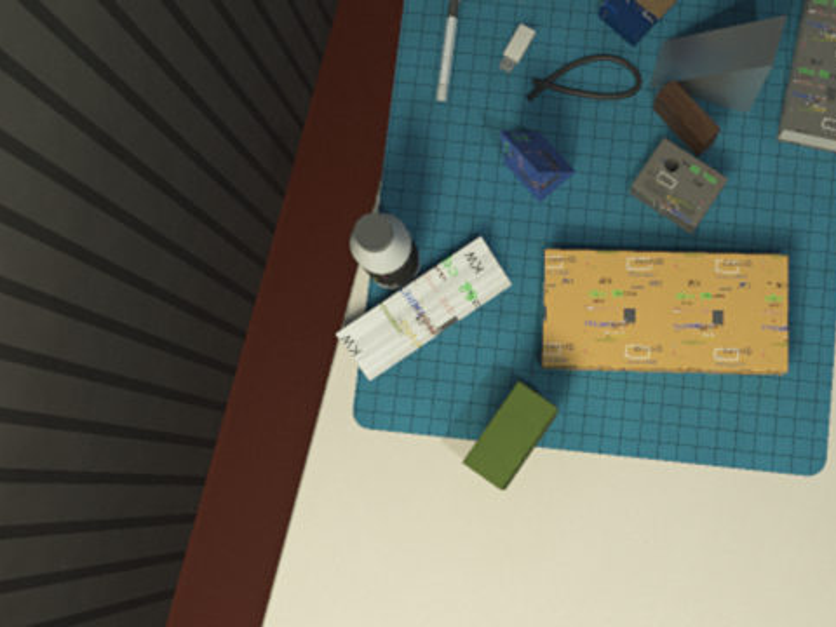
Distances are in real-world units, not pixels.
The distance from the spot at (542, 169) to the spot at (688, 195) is 6 inches.
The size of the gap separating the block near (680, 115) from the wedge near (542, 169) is 4 inches.
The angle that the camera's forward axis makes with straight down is 10°.
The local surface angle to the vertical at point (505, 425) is 90°.
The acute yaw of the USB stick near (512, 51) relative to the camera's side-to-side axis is 60°.
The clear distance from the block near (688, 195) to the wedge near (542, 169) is 2 inches.
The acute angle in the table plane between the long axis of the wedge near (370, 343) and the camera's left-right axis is 34°.
